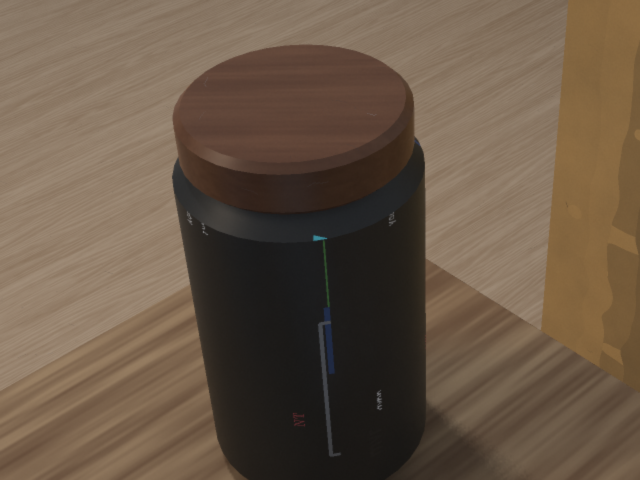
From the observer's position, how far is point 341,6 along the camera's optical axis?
2.62 metres

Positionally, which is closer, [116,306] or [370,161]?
[370,161]

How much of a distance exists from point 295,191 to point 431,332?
14.1cm

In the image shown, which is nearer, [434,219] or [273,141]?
[273,141]

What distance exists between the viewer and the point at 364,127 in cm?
26.6

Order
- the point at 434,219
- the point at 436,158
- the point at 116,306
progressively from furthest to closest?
1. the point at 436,158
2. the point at 434,219
3. the point at 116,306

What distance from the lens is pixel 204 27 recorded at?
101.67 inches

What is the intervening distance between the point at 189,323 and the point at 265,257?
13.5cm

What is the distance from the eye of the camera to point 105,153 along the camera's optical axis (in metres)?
2.18

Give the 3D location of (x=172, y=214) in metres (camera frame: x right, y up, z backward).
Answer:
(-0.268, 0.046, -2.007)

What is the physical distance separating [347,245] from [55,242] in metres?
1.76

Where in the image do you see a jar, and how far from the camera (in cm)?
(306, 260), 26.9 cm

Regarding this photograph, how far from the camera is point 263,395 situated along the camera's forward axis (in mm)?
301

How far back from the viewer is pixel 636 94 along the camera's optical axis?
0.51m

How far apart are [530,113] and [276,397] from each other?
1.97m

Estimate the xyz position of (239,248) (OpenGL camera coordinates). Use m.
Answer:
(-0.020, -0.002, -0.270)

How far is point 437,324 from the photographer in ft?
1.27

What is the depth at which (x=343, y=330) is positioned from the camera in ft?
0.94
